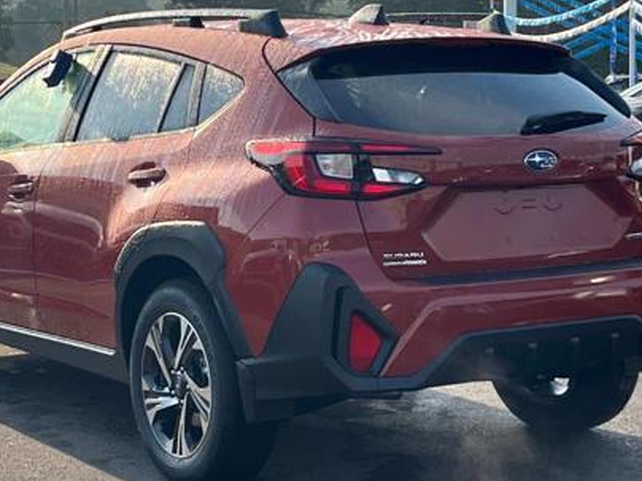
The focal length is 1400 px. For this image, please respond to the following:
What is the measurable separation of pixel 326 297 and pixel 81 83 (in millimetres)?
2109

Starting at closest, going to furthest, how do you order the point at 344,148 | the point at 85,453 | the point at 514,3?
1. the point at 344,148
2. the point at 85,453
3. the point at 514,3

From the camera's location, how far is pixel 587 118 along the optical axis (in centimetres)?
509

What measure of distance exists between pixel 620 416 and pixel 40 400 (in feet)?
9.01

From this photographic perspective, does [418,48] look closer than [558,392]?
Yes

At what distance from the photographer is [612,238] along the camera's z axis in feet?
16.3

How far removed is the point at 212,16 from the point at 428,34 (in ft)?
3.32

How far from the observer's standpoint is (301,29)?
5.26 m

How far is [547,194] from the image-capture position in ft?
15.8

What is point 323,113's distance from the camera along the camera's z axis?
4.74 metres

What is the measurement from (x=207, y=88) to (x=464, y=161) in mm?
1150

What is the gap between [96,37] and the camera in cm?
620

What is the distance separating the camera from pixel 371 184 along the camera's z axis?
4.60m

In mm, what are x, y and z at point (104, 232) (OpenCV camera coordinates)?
(-862, -32, 5538)

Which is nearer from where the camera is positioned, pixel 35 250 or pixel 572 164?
pixel 572 164

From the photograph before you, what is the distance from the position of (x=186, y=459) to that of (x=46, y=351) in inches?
47.1

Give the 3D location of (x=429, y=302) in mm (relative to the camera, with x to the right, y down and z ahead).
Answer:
(353, 201, 4563)

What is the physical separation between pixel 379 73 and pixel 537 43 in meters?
0.72

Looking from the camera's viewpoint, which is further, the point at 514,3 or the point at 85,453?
the point at 514,3

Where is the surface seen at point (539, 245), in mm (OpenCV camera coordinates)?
(742, 16, 4793)

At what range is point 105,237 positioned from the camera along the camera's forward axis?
552 centimetres

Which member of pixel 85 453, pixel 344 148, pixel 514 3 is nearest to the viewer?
pixel 344 148

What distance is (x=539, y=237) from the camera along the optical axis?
4797 mm
